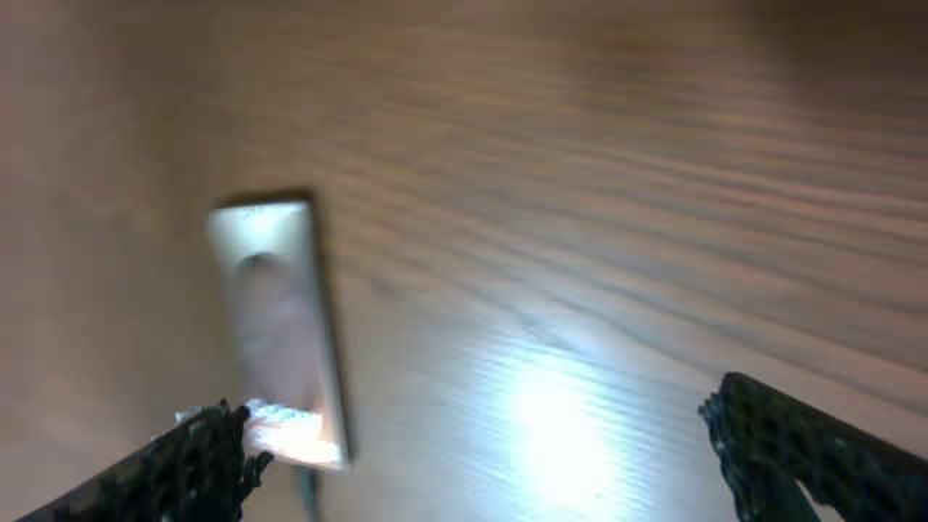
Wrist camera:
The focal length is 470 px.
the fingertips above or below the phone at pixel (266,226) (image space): Below.
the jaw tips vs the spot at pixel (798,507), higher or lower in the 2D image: Higher.
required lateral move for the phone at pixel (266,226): Left.
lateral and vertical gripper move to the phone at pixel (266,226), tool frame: 4.4 inches left, then 0.9 inches down.
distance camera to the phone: 10.6 inches.
